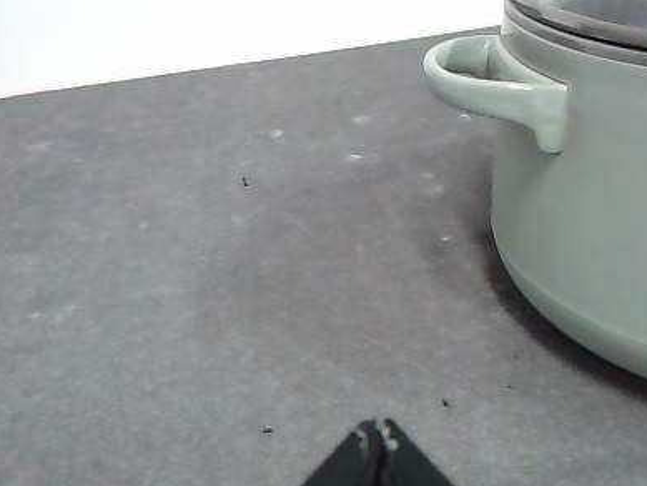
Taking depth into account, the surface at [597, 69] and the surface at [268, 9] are 56 cm apart.
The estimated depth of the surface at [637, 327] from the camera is 27 cm.
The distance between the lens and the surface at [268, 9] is 76 cm.
